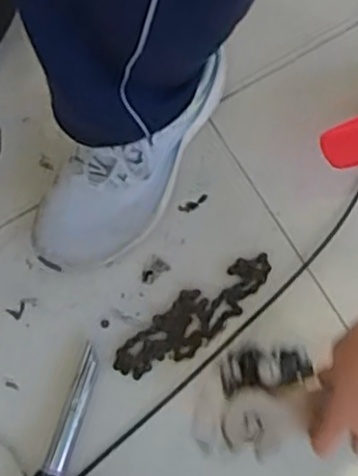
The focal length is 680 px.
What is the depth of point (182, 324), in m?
0.654
